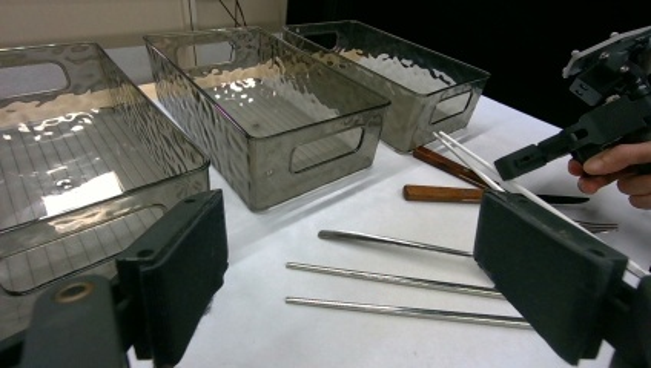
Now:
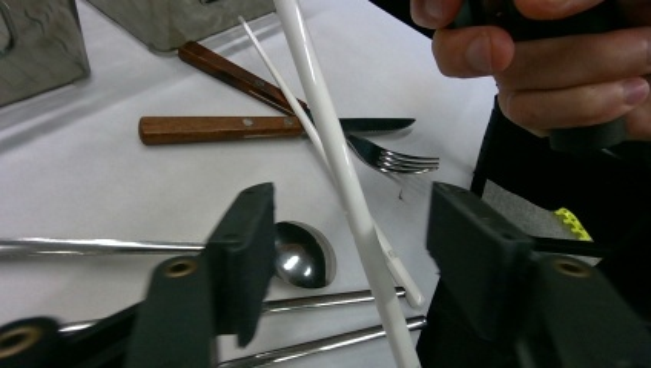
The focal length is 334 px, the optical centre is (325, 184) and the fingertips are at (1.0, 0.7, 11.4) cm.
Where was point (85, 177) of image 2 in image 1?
[381, 212]
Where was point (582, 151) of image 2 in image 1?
out of view
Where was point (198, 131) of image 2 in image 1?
[437, 194]
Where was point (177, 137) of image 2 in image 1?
[425, 197]
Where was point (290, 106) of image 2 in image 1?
[488, 184]
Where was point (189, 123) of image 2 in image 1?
[431, 189]
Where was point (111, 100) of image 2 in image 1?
[384, 176]
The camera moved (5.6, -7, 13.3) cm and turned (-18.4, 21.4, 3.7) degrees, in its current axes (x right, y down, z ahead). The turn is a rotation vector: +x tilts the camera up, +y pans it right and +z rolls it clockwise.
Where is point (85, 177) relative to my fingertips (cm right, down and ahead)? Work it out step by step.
Match in image 1: (381, 212)
Lens distortion: small
Corrected for the turn = (381, 212) rotated by (18.4, -21.4, -3.7) degrees = (252, 102)
Shift in x = 252 − 85 = 167 px
Pixels from centre = 252 − 325 = -73 px
Depth = (focal length × move right − pixels from centre × move ahead) / shift = (334 × 5.6 − (-73) × 13.3) / 167 = (1870.4 − (-970.9)) / 167 = 2841.3 / 167 = 17.0 cm
Right of the camera ≈ -12.4 cm
Down from the camera ≈ -0.4 cm
From the fingertips = (right, down, depth) − fingertips = (-12.4, -0.4, 17.0) − (1.0, 0.7, 11.4) = (-13.4, -1.1, 5.6) cm
Would the fingertips close on that exact spot? no
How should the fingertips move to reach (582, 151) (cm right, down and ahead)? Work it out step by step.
Match in image 1: out of view, so can't triangulate
Depth ≈ 13.0 cm
Right of the camera = (x − centre x) × depth / focal length = (582 − 325) × 13.0 / 334 = 10.0 cm
Down from the camera = (y − centre y) × depth / focal length = (151 − 184) × 13.0 / 334 = -1.3 cm
From the fingertips = (right, down, depth) − fingertips = (10.0, -1.3, 13.0) − (1.0, 0.7, 11.4) = (9.0, -2.0, 1.6) cm
Would the fingertips close on that exact spot? no
